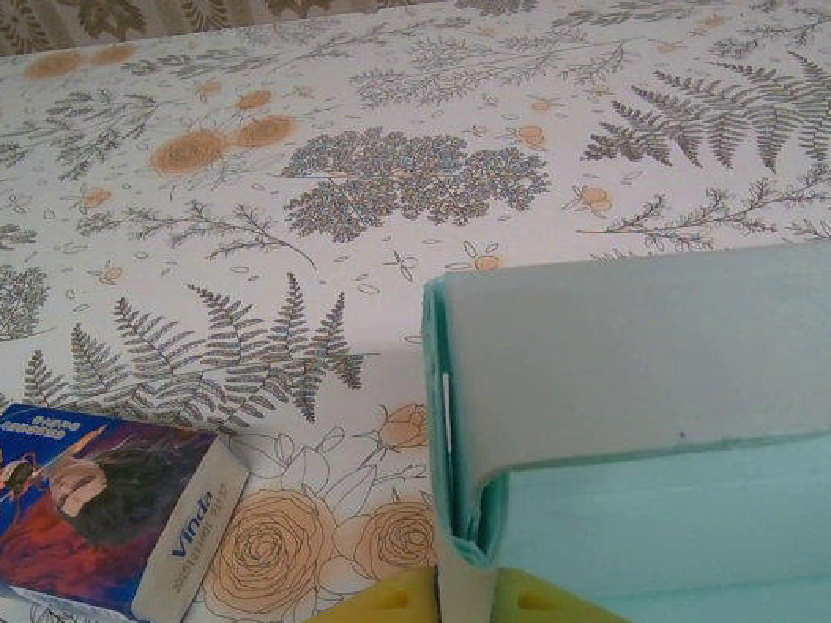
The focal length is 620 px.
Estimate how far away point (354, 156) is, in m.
0.305
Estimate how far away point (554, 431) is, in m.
0.062
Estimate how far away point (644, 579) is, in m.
0.148
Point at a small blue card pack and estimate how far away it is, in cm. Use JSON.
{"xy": [76, 511], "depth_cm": 16.2}
